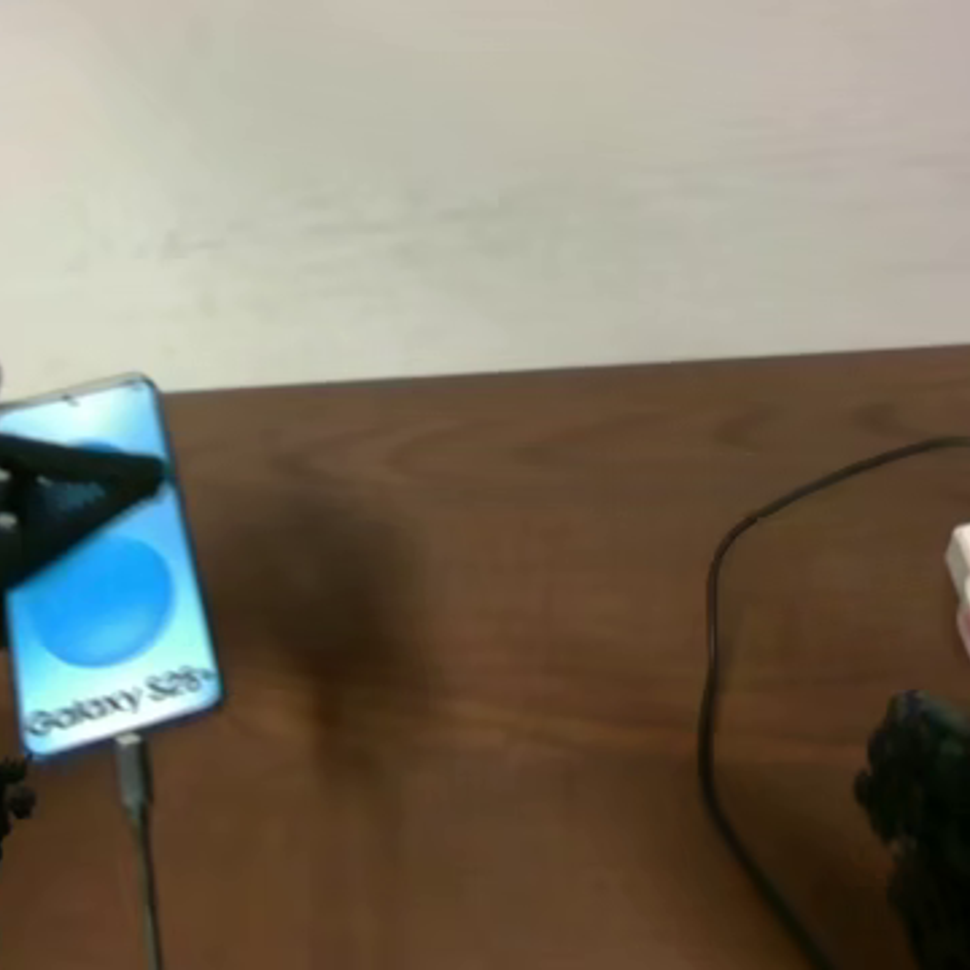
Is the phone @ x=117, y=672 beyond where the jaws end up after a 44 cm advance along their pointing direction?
no
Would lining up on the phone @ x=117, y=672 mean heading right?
no
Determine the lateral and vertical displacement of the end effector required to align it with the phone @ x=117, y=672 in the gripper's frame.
left by 11.0 cm; down by 13.1 cm
